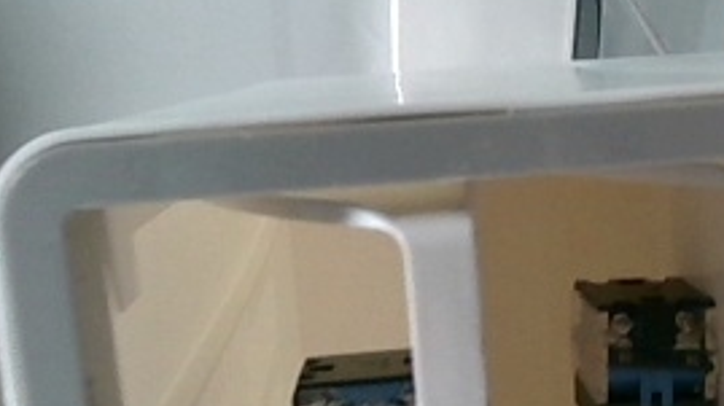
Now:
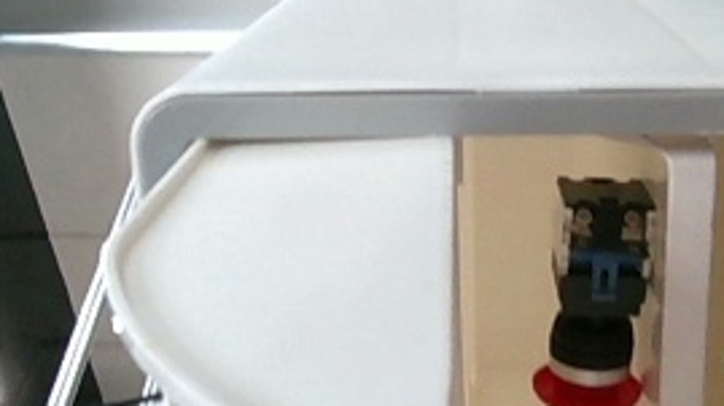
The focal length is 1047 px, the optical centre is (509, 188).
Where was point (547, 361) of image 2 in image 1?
out of view
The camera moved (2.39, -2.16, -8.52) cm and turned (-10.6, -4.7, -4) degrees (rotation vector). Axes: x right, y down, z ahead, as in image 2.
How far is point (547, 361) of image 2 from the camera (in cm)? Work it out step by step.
Same point in image 1: out of view, so can't triangulate
Estimated depth ≈ 37.3 cm
